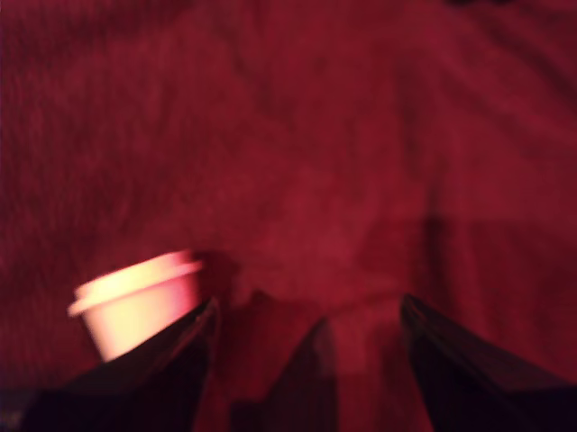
Query: the depth at the surface at 85,86?
A. 278 mm B. 170 mm
Result: B.
Query: Now determine: the surface at 279,58 or the surface at 84,317, which is farther from the camera?
A. the surface at 84,317 B. the surface at 279,58
Result: B.
Query: What is the distance between the surface at 478,23 and the surface at 279,58, measured point to point?
A. 92 mm B. 65 mm C. 131 mm
Result: C.
Query: How far are the surface at 541,291 and the surface at 85,86 from each other?
A. 431 mm B. 221 mm
Result: B.
